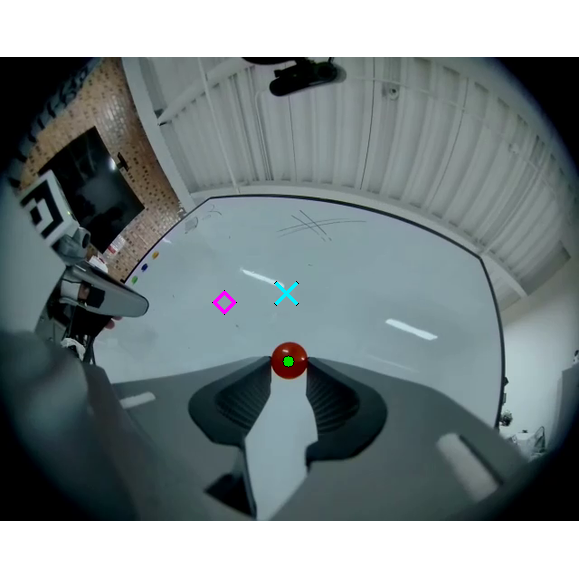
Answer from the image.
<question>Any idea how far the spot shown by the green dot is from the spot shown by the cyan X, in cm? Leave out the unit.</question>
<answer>21.5</answer>
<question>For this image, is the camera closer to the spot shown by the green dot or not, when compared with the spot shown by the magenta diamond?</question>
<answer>Yep.</answer>
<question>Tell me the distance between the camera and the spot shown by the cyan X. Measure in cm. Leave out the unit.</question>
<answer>29.5</answer>
